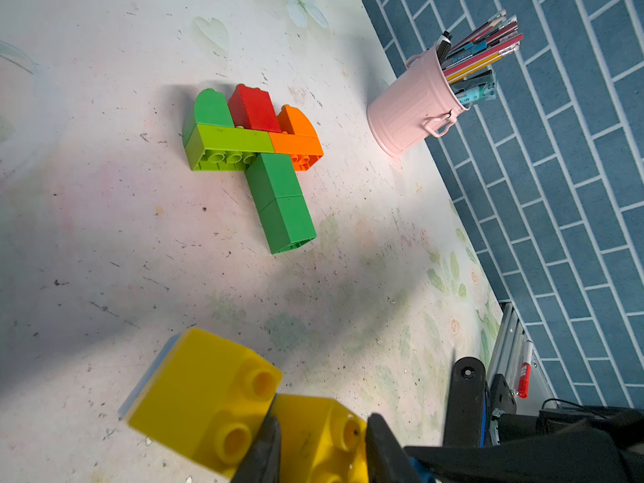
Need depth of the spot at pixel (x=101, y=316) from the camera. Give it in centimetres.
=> 16.8 cm
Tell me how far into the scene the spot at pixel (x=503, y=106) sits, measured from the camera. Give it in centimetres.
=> 54.2 cm
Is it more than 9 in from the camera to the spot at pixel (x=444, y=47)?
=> yes
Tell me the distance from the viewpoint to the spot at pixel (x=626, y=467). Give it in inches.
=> 4.1 in
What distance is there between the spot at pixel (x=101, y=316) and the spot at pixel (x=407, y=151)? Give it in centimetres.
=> 48.7 cm
